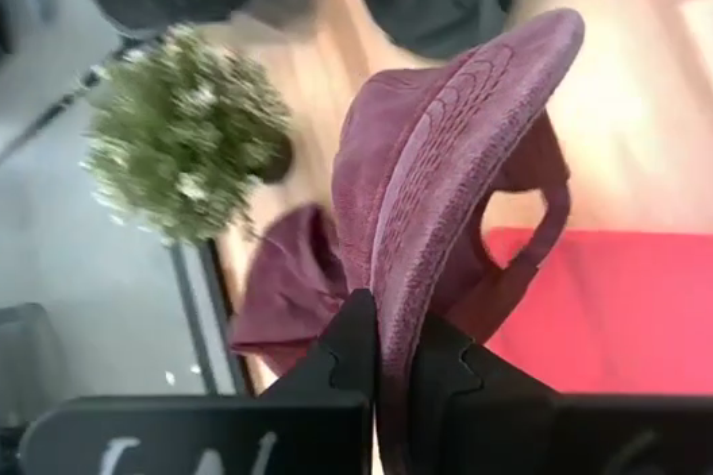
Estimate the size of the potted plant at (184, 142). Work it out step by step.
Physical size ≈ 17.3 cm
Edges: (140, 220), (236, 52)
Size in the image = sqrt((236 - 140)^2 + (220 - 52)^2) = 193 px
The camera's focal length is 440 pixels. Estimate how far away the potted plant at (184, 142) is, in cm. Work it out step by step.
Depth = focal length * physical size / size in the image = 440 * 17.3 / 193 = 39.4 cm
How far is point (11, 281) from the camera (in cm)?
254.6
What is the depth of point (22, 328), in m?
2.484
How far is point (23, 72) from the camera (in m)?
2.487
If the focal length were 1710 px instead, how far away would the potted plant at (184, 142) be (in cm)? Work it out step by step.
Depth = focal length * physical size / size in the image = 1710 * 17.3 / 193 = 153.3 cm
